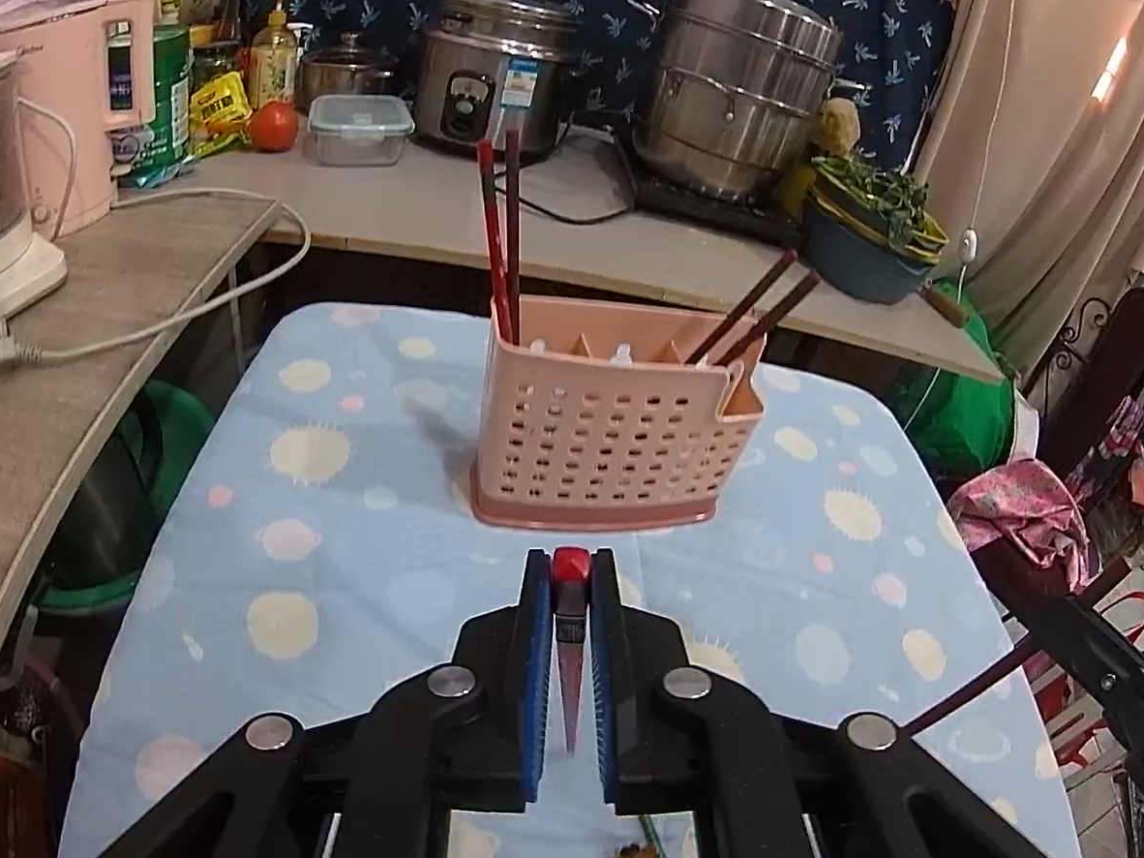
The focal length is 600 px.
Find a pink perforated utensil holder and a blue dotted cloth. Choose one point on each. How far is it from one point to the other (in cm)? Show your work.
Pink perforated utensil holder: at (587, 440), depth ≈ 36.6 cm
Blue dotted cloth: at (317, 566), depth ≈ 34.8 cm
Gap across the image ≈ 19.0 cm
Depth gap = 36.6 - 34.8 = 1.8 cm
Distance = sqrt(gap across the image^2 + depth gap^2) = sqrt(19.0^2 + 1.8^2) = 19.1 cm
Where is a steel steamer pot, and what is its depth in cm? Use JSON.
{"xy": [742, 64], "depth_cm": 68.9}
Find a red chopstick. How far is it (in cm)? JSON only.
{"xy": [496, 264], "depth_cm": 33.6}
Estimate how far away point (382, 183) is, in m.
0.72
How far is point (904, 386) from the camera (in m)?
0.98
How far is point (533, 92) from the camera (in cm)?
79.8
